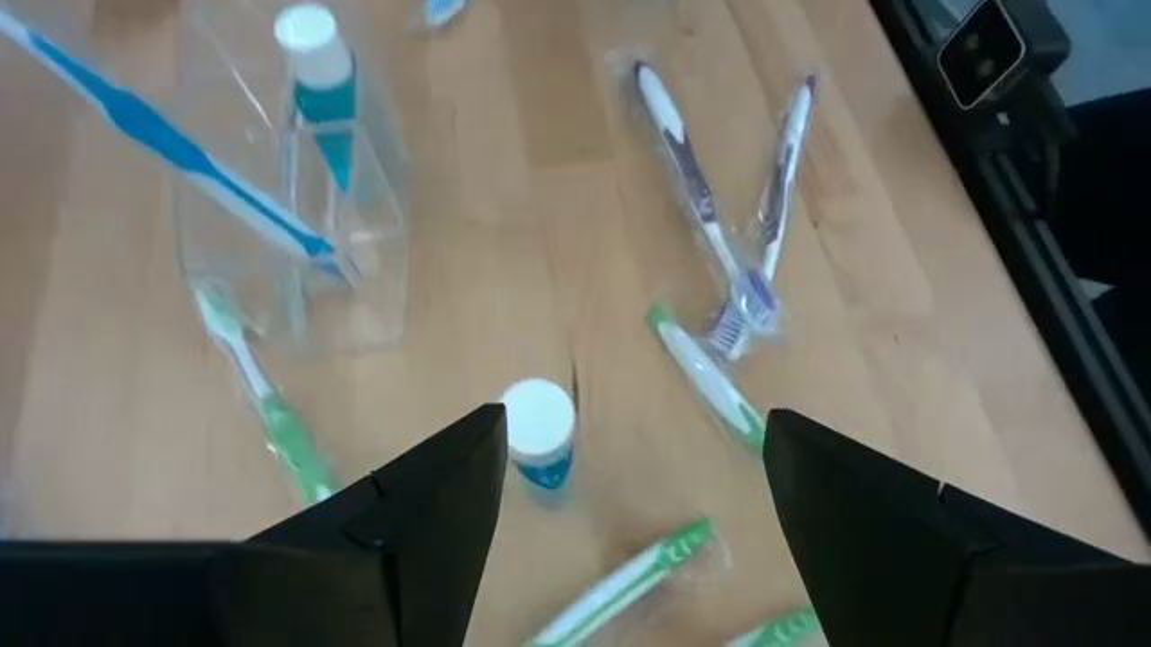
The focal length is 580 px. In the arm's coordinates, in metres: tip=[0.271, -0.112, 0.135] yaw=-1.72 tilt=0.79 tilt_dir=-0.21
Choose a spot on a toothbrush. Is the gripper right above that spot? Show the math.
Toothbrush: pixel (657, 563)
Where the gripper would land: (585, 524)
Offset right in the picture ≈ 0.029 m
Offset up in the picture ≈ -0.015 m
Picture right, in the arm's axes = (cos(yaw), sin(yaw)) = (cos(-1.72), sin(-1.72)) = (-0.149, -0.989)
Picture up, in the arm's axes = (-sin(yaw), cos(yaw)) = (0.989, -0.149)
Move = offset right × picture right + offset up × picture up = 0.029 × (-0.149, -0.989) + (-0.015) × (0.989, -0.149) = (-0.019, -0.026) m
Target = tip + move = (0.271, -0.112) + (-0.019, -0.026) = (0.252, -0.138) m
Length of the move = √((-0.019)² + (-0.026)²) = 0.032 m
Lined up (within 0.02 m)? 0.032 ≥ 0.02, so no
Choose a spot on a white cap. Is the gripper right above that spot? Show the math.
White cap: pixel (310, 38)
Where the gripper would land: (585, 524)
Offset right in the picture ≈ -0.107 m
Offset up in the picture ≈ 0.158 m
Picture right, in the arm's axes = (cos(yaw), sin(yaw)) = (cos(-1.72), sin(-1.72)) = (-0.149, -0.989)
Picture up, in the arm's axes = (-sin(yaw), cos(yaw)) = (0.989, -0.149)
Move = offset right × picture right + offset up × picture up = -0.107 × (-0.149, -0.989) + 0.158 × (0.989, -0.149) = (0.172, 0.082) m
Target = tip + move = (0.271, -0.112) + (0.172, 0.082) = (0.443, -0.030) m
Length of the move = √(0.172² + 0.082²) = 0.191 m
Lined up (within 0.02 m)? 0.191 ≥ 0.02, so no
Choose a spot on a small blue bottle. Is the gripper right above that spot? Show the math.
Small blue bottle: pixel (326, 90)
Where the gripper would land: (585, 524)
Offset right in the picture ≈ -0.104 m
Offset up in the picture ≈ 0.150 m
Picture right, in the arm's axes = (cos(yaw), sin(yaw)) = (cos(-1.72), sin(-1.72)) = (-0.149, -0.989)
Picture up, in the arm's axes = (-sin(yaw), cos(yaw)) = (0.989, -0.149)
Move = offset right × picture right + offset up × picture up = -0.104 × (-0.149, -0.989) + 0.150 × (0.989, -0.149) = (0.164, 0.081) m
Target = tip + move = (0.271, -0.112) + (0.164, 0.081) = (0.435, -0.031) m
Length of the move = √(0.164² + 0.081²) = 0.183 m
Lined up (within 0.02 m)? 0.183 ≥ 0.02, so no
